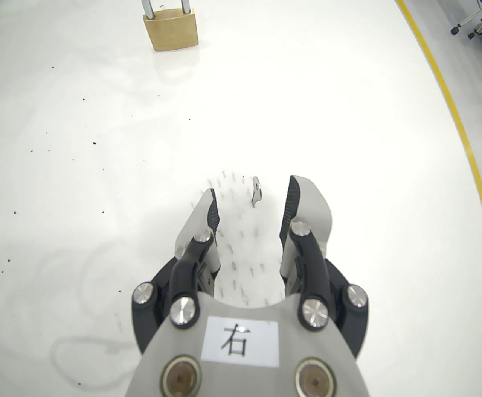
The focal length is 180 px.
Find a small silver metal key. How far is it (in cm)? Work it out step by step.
Location: (257, 190)
Endpoints: (256, 202), (258, 178)
Size in the image = sqrt((258 - 256)**2 + (202 - 178)**2) = 24 px
Physical size ~ 2.2 cm
Distance = focal length * physical size / size in the image = 180 * 2.2 / 24 = 16.5 cm
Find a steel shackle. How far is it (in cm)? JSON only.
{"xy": [148, 9], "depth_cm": 13.4}
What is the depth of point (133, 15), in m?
0.174
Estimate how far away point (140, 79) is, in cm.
16.5
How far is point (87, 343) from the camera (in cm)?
12.8
